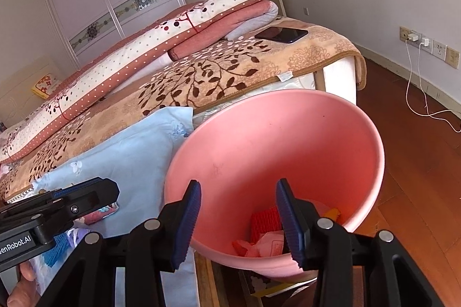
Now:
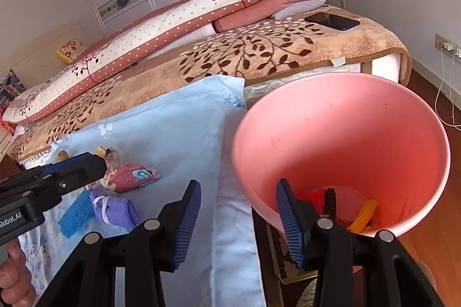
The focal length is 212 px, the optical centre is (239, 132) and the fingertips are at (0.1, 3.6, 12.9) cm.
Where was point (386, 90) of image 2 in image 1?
[322, 102]
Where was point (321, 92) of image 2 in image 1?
[258, 113]
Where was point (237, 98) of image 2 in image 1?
[185, 128]
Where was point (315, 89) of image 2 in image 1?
[250, 112]
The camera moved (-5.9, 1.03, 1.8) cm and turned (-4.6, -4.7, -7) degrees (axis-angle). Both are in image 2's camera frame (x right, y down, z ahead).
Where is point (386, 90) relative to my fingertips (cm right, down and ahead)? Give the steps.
Same point in image 1: (322, 102)
Lens distortion: too large to triangulate
Depth: about 21.5 cm
Right of the camera: about 18.6 cm
Down from the camera: about -5.3 cm
From the fingertips = (right, down, depth) - fingertips = (18.6, -5.3, 21.5) - (0.1, 3.6, 12.9) = (18.5, -8.9, 8.6) cm
Between the fingers? no
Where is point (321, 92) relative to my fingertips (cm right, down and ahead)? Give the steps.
Same point in image 1: (258, 113)
Lens distortion: too large to triangulate
Depth: about 27.2 cm
Right of the camera: about 11.2 cm
Down from the camera: about -5.5 cm
From the fingertips = (right, down, depth) - fingertips = (11.2, -5.5, 27.2) - (0.1, 3.6, 12.9) = (11.1, -9.1, 14.3) cm
Between the fingers? no
